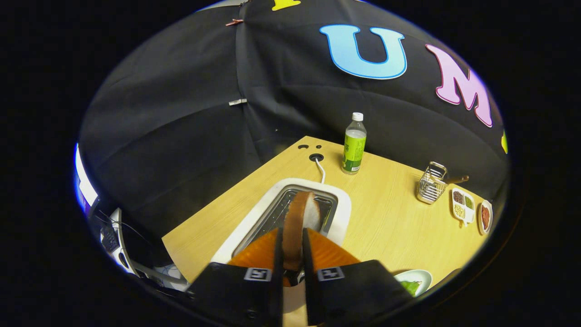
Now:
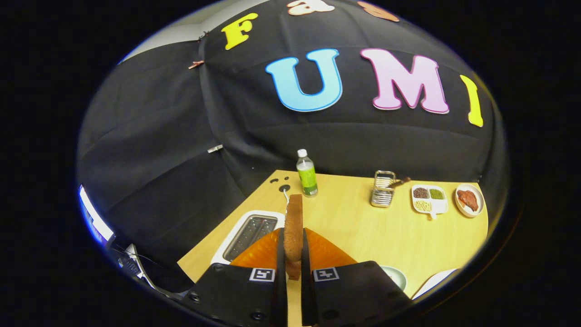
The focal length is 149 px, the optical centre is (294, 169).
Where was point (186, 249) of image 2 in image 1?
[181, 218]
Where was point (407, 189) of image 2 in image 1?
[448, 190]
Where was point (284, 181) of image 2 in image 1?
[316, 150]
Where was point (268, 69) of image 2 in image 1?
[322, 30]
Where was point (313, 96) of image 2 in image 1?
[373, 64]
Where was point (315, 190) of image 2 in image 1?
[357, 167]
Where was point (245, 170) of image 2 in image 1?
[267, 131]
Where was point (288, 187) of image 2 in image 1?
[320, 157]
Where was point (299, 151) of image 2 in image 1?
[355, 114]
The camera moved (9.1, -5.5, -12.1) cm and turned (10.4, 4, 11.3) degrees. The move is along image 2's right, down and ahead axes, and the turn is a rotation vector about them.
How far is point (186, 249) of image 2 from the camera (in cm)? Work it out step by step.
Same point in image 1: (181, 218)
Lens distortion: too large to triangulate
Estimated depth ≈ 56.2 cm
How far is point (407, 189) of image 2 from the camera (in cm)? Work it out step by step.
Same point in image 1: (448, 190)
Lens distortion: too large to triangulate
Estimated depth ≈ 46.9 cm
